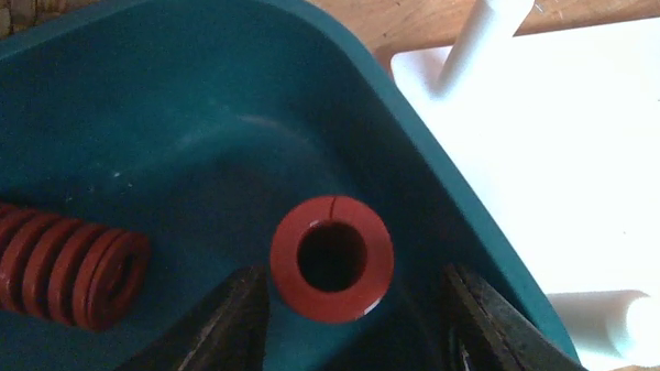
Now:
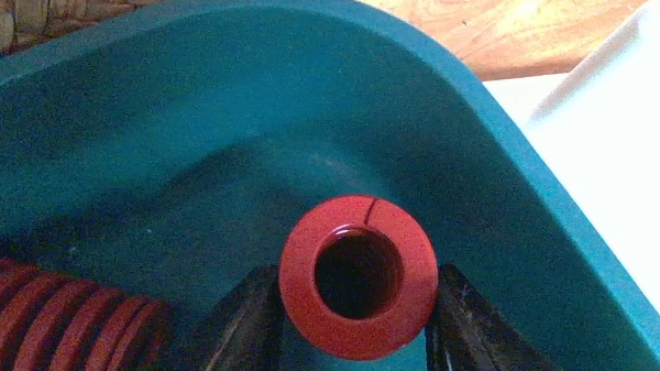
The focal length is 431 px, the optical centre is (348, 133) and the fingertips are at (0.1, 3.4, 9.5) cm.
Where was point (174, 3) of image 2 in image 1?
out of view
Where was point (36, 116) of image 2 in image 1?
[27, 85]
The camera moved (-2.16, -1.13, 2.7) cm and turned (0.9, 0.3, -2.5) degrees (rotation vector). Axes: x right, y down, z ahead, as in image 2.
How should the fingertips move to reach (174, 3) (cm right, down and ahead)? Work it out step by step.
Match in image 1: out of view, so can't triangulate
Depth ≈ 8.3 cm
Right of the camera = (x − centre x) × depth ÷ focal length = (174 − 348) × 8.3 ÷ 431 = -3.4 cm
Down from the camera = (y − centre y) × depth ÷ focal length = (3 − 133) × 8.3 ÷ 431 = -2.5 cm
Offset = (right, down, depth) − fingertips = (-3.4, -2.5, 8.3) − (0.1, 3.4, 9.5) = (-3.5, -5.9, -1.2) cm
Between the fingers? no
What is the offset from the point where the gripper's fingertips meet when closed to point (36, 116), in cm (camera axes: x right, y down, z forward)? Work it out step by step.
Match in image 1: (27, 85)
Lens distortion: small
Corrected for the turn = (27, 85) rotated by (-0.9, -0.3, 2.5) degrees = (26, 78)
Shift in y = 78 − 116 = -38 px
Pixels from centre = 78 − 133 = -55 px
Depth = (focal length × move down − pixels from centre × move ahead) ÷ shift = (431 × (-1.13) − (-55) × 2.7) ÷ (-38) = (-487.03 − (-148.5)) ÷ (-38) = -338.53 ÷ (-38) = 8.9 cm
Right of the camera ≈ -6.6 cm
Down from the camera ≈ -0.4 cm
Offset = (right, down, depth) − fingertips = (-6.6, -0.4, 8.9) − (0.1, 3.4, 9.5) = (-6.7, -3.8, -0.6) cm
Between the fingers? no
